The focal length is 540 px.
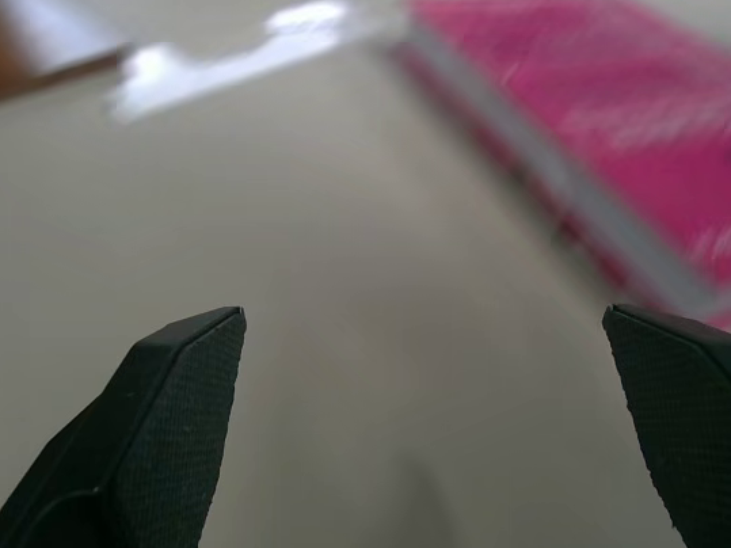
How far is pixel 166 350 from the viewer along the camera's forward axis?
0.074 metres

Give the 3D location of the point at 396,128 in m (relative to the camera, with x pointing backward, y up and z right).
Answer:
(-0.210, 0.057, 0.012)

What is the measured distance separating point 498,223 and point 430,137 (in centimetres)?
5.1

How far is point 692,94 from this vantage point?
0.216 metres

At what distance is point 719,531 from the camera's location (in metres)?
0.067

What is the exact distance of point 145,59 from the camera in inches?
9.52

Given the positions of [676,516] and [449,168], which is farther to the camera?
[449,168]

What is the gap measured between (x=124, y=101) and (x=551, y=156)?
169 millimetres

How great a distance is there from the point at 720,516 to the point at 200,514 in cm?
7.2

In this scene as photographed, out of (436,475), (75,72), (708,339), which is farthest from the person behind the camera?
(75,72)

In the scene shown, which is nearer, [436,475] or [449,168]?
[436,475]

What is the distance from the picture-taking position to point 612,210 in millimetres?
169

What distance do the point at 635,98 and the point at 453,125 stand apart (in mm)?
72

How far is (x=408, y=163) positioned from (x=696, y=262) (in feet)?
0.323

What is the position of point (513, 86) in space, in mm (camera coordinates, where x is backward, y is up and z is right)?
(-211, 75, 59)

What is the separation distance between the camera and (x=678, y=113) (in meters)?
0.204

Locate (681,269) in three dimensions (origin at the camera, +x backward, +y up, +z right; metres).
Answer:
(-0.149, 0.001, 0.090)

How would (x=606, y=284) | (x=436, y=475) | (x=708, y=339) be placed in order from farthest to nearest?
1. (x=606, y=284)
2. (x=436, y=475)
3. (x=708, y=339)

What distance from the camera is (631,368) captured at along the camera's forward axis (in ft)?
0.301

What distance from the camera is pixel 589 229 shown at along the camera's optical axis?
17.7 cm

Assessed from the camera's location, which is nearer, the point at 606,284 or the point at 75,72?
the point at 606,284

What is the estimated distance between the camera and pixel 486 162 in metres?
0.201
